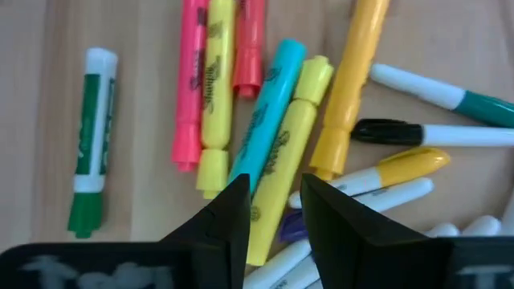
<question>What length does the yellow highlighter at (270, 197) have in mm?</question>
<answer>123 mm</answer>
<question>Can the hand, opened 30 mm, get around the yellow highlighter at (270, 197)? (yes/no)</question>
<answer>Yes</answer>
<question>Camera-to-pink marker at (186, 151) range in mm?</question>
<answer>153 mm</answer>
